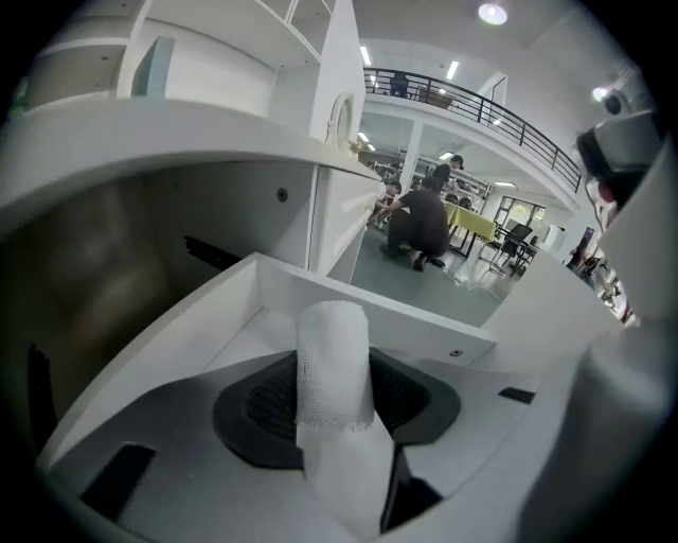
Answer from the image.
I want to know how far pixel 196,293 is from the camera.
0.117 m
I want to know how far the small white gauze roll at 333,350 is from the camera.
0.079 m
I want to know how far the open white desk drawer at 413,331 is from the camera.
0.149 m
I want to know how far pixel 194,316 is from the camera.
0.109 m
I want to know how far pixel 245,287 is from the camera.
0.168 m
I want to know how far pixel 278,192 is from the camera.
0.151 m
